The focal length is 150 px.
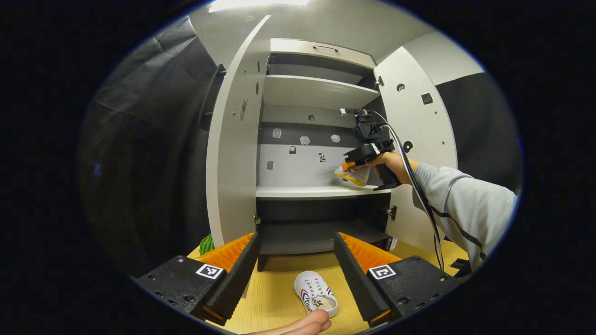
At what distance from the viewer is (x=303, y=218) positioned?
2.100ft

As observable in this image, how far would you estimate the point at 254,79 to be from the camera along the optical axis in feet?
0.894

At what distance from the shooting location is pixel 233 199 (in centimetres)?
19.6

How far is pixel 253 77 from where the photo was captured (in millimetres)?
255

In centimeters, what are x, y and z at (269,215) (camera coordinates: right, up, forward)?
(-12.3, -24.0, 61.7)

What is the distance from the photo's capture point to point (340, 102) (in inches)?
24.87

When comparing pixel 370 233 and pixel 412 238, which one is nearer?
pixel 412 238

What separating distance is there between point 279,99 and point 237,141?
0.513 metres

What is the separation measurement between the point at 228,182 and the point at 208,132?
2.758 feet

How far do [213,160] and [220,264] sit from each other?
4.56 inches

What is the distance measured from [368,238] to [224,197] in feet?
1.516

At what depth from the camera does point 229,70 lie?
0.488ft

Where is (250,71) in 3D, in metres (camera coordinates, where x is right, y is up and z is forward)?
(-0.090, 0.208, 0.220)

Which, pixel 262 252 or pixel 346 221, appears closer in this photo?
pixel 262 252

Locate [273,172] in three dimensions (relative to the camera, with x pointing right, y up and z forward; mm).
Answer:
(-112, -26, 665)

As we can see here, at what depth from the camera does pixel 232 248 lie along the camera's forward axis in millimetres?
104

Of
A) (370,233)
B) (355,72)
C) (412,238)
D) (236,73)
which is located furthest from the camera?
(355,72)

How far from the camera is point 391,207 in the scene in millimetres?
434

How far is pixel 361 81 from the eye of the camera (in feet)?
1.975

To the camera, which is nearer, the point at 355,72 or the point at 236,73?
the point at 236,73

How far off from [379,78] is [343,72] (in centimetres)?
18.9

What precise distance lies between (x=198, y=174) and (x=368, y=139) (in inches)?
33.31

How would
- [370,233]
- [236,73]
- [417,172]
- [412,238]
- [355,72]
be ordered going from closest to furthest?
[236,73]
[417,172]
[412,238]
[370,233]
[355,72]
